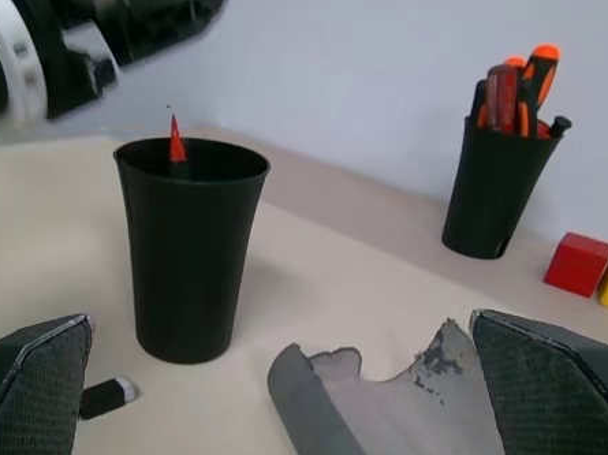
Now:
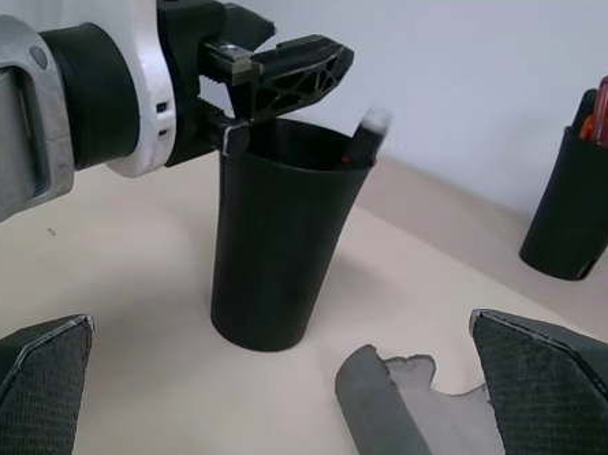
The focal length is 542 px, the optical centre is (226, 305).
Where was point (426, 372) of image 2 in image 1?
[353, 363]
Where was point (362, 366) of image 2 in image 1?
[289, 365]
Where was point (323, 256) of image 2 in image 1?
[235, 263]
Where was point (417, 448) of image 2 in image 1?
[342, 438]
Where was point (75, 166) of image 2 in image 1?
moved
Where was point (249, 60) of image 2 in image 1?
moved
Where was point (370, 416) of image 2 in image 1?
[299, 412]
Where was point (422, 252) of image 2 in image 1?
[347, 247]
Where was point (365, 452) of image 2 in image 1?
[298, 449]
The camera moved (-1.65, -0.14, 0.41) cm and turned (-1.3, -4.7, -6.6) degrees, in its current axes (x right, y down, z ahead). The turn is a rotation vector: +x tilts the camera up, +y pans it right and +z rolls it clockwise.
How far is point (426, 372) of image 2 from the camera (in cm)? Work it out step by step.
Same point in image 1: (353, 363)
Lens distortion: small
With the camera's turn undone = (353, 363) rotated by (1.3, 4.7, 6.6) degrees = (393, 369)
Shift in x = 393 − 426 = -33 px
Pixels from centre = 393 − 226 = 167 px
Depth = (focal length × move right − pixels from centre × move ahead) ÷ shift = (542 × (-1.65) − 167 × 0.41) ÷ (-33) = (-894.3 − 68.47) ÷ (-33) = -962.77 ÷ (-33) = 29.2 cm
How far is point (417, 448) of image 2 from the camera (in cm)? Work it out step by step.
Same point in image 1: (342, 438)
Lens distortion: small
With the camera's turn undone = (342, 438) rotated by (1.3, 4.7, 6.6) degrees = (373, 443)
Shift in x = 373 − 417 = -44 px
Pixels from centre = 373 − 226 = 147 px
Depth = (focal length × move right − pixels from centre × move ahead) ÷ shift = (542 × (-1.65) − 147 × 0.41) ÷ (-44) = (-894.3 − 60.27) ÷ (-44) = -954.57 ÷ (-44) = 21.7 cm
